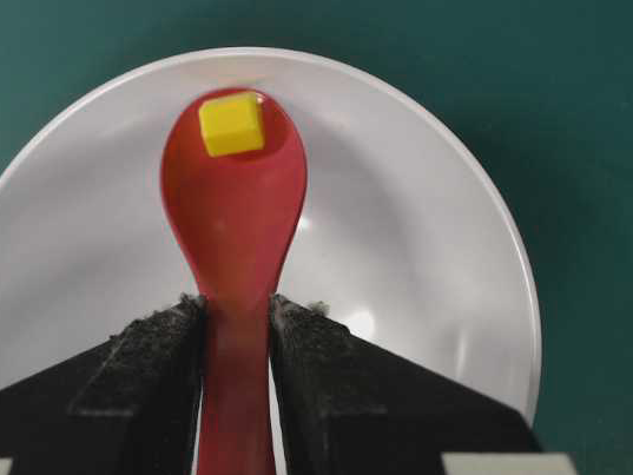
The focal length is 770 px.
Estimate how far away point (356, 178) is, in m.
0.23
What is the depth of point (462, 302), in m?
0.20
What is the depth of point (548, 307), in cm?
24.5
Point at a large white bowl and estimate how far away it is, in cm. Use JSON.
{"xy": [409, 245], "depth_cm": 22.0}
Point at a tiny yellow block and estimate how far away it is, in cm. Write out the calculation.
Location: (230, 119)
Edges: (200, 128), (262, 119)
Size in pixels = sqrt((262 - 200)^2 + (128 - 119)^2) = 63 px
Real size: about 1.6 cm
Distance = focal length * real size / size in pixels = 770 * 1.6 / 63 = 19.6 cm
